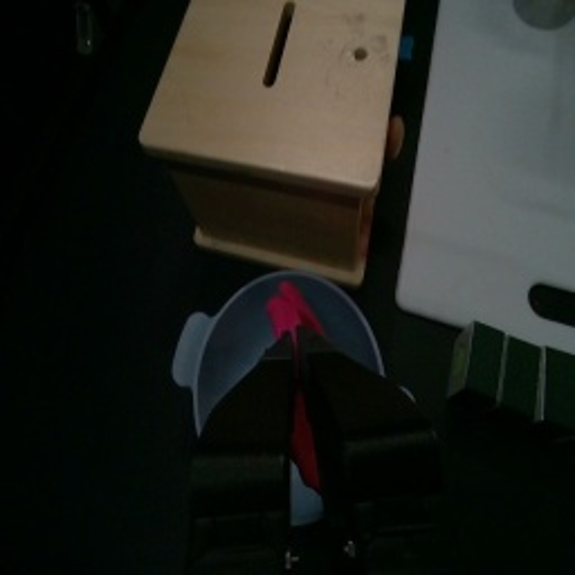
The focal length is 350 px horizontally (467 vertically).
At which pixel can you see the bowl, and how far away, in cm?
[227, 367], 24.9 cm

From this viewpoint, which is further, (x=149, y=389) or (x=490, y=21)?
(x=490, y=21)

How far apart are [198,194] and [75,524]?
0.660 ft

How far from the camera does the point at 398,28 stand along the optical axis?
0.711 feet

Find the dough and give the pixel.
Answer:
(288,317)

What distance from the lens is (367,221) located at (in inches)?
10.81

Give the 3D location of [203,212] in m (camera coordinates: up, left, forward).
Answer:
(0.044, 0.065, 0.269)

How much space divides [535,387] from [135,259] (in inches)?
12.25

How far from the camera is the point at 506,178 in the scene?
29.0cm

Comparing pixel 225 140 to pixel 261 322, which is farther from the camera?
pixel 261 322

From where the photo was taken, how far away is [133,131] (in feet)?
1.18

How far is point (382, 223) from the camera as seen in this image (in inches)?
11.59

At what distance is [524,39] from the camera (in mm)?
332

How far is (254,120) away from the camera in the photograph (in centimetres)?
20.8

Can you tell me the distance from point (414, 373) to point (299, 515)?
11.2 centimetres

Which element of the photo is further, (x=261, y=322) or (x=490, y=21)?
(x=490, y=21)

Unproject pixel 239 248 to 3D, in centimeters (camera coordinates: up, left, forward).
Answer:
(2.5, 4.0, 29.4)

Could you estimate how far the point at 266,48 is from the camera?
224 millimetres

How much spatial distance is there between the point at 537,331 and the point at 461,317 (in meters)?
0.05
